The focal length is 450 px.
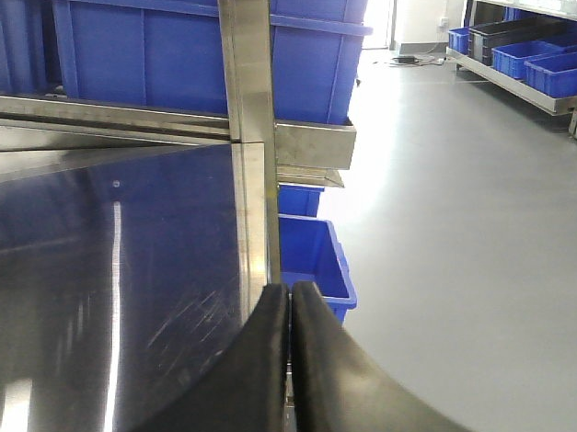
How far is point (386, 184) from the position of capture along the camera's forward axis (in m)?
2.297

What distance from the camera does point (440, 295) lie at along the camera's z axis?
1546mm

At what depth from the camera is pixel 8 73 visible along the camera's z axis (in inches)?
25.95

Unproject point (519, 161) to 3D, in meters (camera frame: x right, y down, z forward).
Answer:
(1.254, -0.299, 2.500)

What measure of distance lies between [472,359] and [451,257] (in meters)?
0.502

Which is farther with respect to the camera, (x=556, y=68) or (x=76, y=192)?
(x=556, y=68)

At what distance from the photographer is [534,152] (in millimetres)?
2596

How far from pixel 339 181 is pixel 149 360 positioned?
1.749 feet

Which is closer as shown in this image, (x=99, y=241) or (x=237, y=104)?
(x=99, y=241)

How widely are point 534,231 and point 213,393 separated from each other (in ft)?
6.785

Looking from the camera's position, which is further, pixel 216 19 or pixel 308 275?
pixel 308 275

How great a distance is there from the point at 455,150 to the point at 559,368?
1616 mm

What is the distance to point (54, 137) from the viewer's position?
65.1 centimetres

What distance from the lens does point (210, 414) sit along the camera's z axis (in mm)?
64

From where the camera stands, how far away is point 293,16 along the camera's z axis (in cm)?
64.6

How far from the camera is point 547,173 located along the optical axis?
7.720 ft

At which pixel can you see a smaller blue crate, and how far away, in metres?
[315, 264], 1.326 metres

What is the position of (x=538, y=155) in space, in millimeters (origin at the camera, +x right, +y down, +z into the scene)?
(1389, -336, 2556)
